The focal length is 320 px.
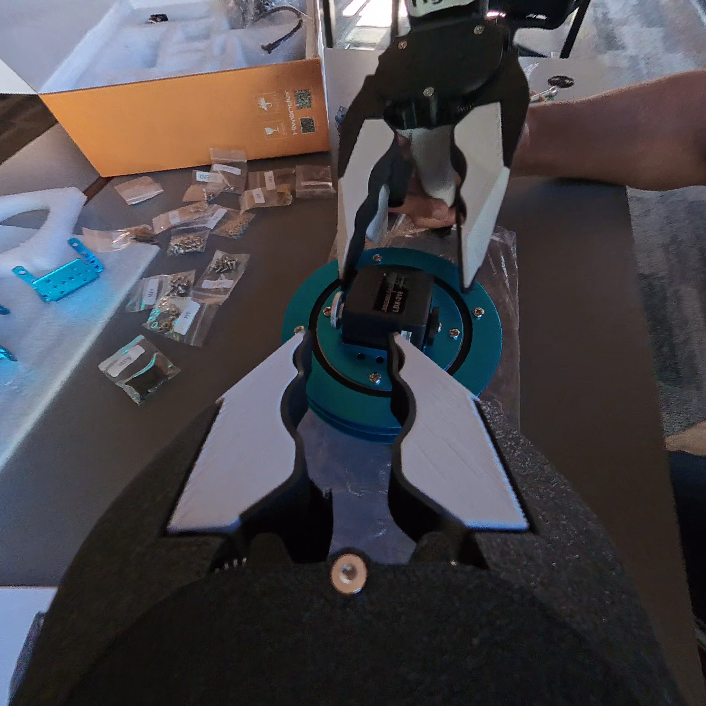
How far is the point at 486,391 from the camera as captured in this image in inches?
9.27

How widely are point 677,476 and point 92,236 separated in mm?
650

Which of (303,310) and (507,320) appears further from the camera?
(507,320)

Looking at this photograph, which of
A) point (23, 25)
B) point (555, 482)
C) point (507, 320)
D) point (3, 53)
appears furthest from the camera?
point (23, 25)

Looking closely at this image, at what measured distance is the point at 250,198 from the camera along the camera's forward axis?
0.361m

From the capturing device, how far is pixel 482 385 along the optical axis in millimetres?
158

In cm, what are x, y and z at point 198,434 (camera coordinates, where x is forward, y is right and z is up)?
(8.1, -3.9, -2.1)

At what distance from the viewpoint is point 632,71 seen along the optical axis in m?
2.056

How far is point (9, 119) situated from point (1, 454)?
3.256m

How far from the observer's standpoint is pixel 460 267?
17.1 cm

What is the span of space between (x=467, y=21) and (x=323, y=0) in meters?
2.759

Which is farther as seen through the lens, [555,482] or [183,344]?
[183,344]

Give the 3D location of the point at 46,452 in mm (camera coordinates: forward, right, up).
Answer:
(230, -220, -72)

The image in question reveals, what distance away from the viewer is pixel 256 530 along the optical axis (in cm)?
6.3

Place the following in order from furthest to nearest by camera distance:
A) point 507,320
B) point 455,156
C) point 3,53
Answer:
point 3,53 → point 507,320 → point 455,156

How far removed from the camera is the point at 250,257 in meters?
0.321

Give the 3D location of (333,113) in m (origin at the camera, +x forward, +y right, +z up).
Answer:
(0.458, -0.026, 0.327)

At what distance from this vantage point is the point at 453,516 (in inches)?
2.47

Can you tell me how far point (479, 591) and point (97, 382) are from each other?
1.005ft

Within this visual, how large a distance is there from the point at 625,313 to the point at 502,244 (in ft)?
0.383

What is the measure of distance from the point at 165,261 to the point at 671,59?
3.326m

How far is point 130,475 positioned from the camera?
8.58 inches

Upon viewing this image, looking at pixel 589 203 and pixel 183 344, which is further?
pixel 589 203
